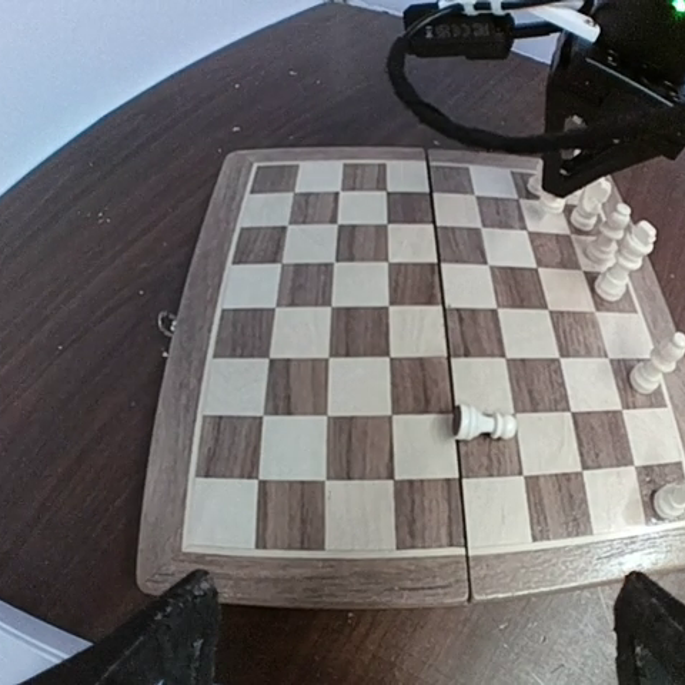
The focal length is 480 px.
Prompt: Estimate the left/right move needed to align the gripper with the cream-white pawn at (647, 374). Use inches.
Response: Looks like 4.6 in to the right.

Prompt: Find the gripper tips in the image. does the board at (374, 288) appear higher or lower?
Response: The board at (374, 288) is higher in the image.

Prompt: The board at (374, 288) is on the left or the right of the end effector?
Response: Left for the board at (374, 288).

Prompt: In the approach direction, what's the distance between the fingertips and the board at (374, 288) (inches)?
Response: It's 7.2 in.

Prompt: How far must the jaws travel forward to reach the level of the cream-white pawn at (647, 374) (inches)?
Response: Roughly 5.6 in.

